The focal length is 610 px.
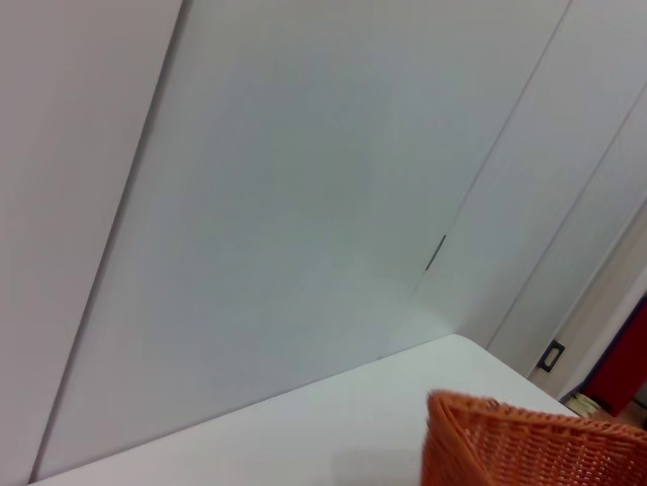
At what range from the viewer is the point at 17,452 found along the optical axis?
1.216 ft

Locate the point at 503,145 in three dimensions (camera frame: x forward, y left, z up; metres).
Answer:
(0.660, -0.200, 0.107)

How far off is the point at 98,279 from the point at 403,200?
0.30 m

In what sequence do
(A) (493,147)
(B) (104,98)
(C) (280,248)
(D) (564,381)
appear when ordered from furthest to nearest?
(D) (564,381) → (A) (493,147) → (C) (280,248) → (B) (104,98)

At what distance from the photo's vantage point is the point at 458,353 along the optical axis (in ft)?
2.92

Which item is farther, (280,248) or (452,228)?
(452,228)

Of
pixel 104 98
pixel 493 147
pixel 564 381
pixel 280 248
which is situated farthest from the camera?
pixel 564 381

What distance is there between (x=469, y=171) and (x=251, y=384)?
305 mm

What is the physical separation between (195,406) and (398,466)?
0.22 m

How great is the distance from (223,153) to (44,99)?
11.1cm

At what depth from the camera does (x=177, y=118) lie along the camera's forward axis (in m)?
0.32

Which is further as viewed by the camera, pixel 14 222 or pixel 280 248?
pixel 280 248

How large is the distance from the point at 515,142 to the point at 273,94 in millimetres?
404

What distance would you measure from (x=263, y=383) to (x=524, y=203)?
0.46m

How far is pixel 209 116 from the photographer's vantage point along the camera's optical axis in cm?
33.2

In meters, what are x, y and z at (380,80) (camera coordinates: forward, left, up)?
(0.428, -0.044, 0.115)

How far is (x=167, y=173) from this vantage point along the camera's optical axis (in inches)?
13.08

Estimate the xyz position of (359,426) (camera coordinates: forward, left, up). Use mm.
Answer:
(623, -43, -182)

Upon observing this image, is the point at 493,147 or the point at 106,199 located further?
the point at 493,147

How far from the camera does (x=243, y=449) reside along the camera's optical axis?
511 mm

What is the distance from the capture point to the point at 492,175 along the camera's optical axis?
68.7 centimetres

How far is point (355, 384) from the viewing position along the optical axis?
27.17 inches

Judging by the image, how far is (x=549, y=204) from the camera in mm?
912
